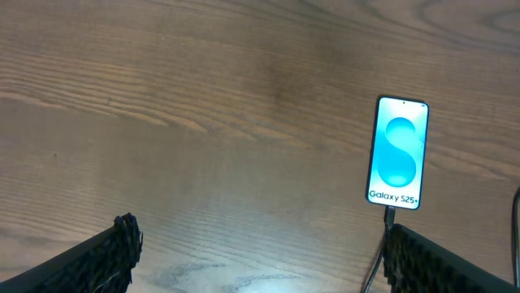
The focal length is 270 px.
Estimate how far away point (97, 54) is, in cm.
41.0
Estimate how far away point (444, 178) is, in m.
0.381
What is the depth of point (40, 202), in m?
0.383
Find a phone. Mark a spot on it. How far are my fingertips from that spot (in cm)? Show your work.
Where the fingertips would meet: pixel (259, 240), depth: about 9.5 cm
Phone: pixel (396, 167), depth: about 37.5 cm
Ahead = object depth - fingertip depth = 37.5 - 9.5 = 28.0 cm
Right of the fingertips: about 19.2 cm
Down from the fingertips: about -0.5 cm
Distance = sqrt(ahead^2 + right^2 + down^2) = sqrt(28.0^2 + 19.2^2 + (-0.5)^2) = 34.0 cm
